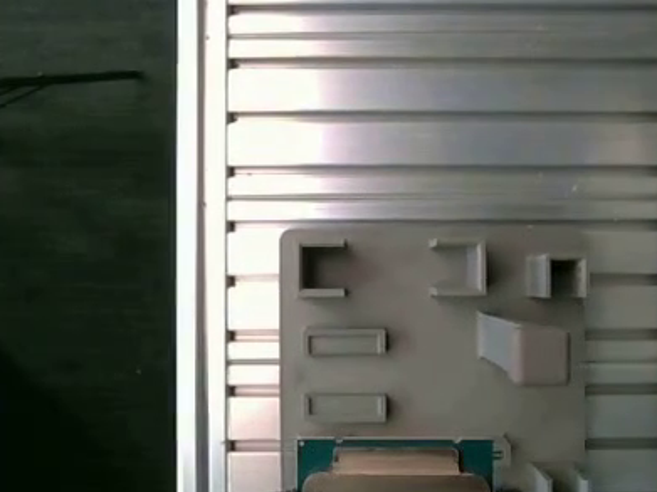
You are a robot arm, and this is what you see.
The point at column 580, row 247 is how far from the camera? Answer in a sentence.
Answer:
It's roughly 0.47 m from the lens.
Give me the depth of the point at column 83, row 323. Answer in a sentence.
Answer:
I'd estimate 1.34 m.
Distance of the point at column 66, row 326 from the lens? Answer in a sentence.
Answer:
It's roughly 1.34 m from the lens.
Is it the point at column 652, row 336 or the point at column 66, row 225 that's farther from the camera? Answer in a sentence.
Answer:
The more distant is the point at column 66, row 225.
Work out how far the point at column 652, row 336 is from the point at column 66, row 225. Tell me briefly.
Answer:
About 1.17 m, straight-line.
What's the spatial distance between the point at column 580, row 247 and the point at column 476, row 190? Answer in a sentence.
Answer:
My estimate is 0.09 m.
